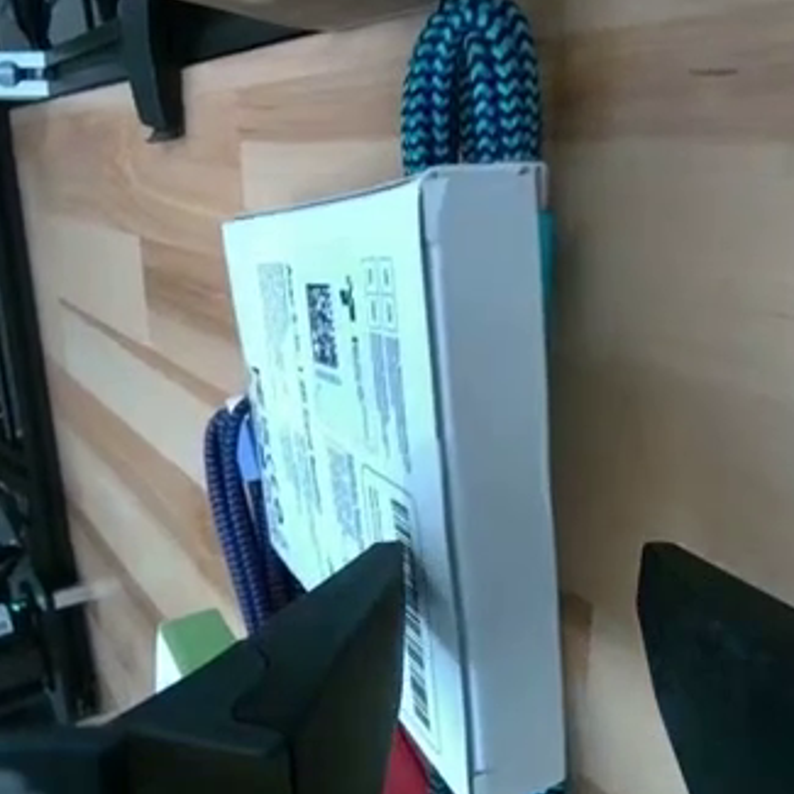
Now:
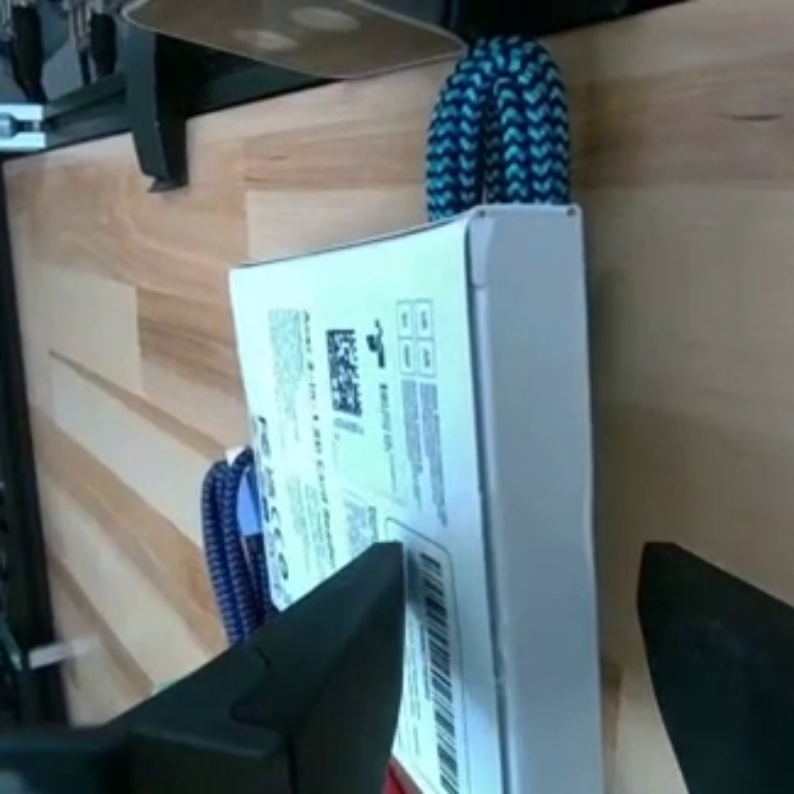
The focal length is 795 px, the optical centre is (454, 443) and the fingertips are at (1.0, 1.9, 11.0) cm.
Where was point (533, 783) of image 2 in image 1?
[492, 708]
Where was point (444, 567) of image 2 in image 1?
[410, 511]
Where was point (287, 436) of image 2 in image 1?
[277, 386]
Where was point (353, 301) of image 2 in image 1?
[327, 257]
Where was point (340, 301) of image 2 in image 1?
[317, 256]
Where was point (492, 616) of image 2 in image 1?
[451, 556]
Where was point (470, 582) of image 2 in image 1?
[432, 525]
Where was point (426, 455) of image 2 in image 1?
[392, 406]
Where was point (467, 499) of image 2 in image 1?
[428, 447]
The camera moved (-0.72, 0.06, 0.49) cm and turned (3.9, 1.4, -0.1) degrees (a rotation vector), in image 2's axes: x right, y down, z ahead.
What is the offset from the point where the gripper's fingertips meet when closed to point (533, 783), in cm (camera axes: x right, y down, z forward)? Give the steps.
In image 1: (492, 708)
Lens distortion: small
With the camera's turn undone = (492, 708) rotated by (-3.9, -1.4, 0.1) degrees = (473, 769)
Disparity in x = 473 - 533 = -60 px
Pixels from centre = 473 - 454 = 19 px
Depth = (focal length * move right - pixels from centre * move ahead) / disparity = (795 * (-0.72) - 19 * 0.49) / (-60) = (-572.4 - 9.31) / (-60) = -581.71 / (-60) = 9.7 cm
Right of the camera = (x - centre x) * depth / focal length = (533 - 454) * 9.7 / 795 = 1.0 cm
Down from the camera = (y - centre y) * depth / focal length = (783 - 443) * 9.7 / 795 = 4.1 cm
Offset = (right, down, depth) - fingertips = (1.0, 4.1, 9.7) - (1.0, 1.9, 11.0) = (0.0, 2.2, -1.3) cm
Between the fingers? maybe
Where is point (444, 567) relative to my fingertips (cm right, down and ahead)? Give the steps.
In image 1: (410, 511)
Lens distortion: small
With the camera's turn undone = (410, 511) rotated by (-3.9, -1.4, 0.1) degrees = (390, 566)
Disparity in x = 390 - 444 = -54 px
Pixels from centre = 390 - 454 = -64 px
Depth = (focal length * move right - pixels from centre * move ahead) / disparity = (795 * (-0.72) - (-64) * 0.49) / (-54) = (-572.4 - (-31.36)) / (-54) = -541.04 / (-54) = 10.0 cm
Right of the camera = (x - centre x) * depth / focal length = (444 - 454) * 10.0 / 795 = -0.1 cm
Down from the camera = (y - centre y) * depth / focal length = (567 - 443) * 10.0 / 795 = 1.6 cm
Offset = (right, down, depth) - fingertips = (-0.1, 1.6, 10.0) - (1.0, 1.9, 11.0) = (-1.1, -0.3, -1.0) cm
Between the fingers? yes
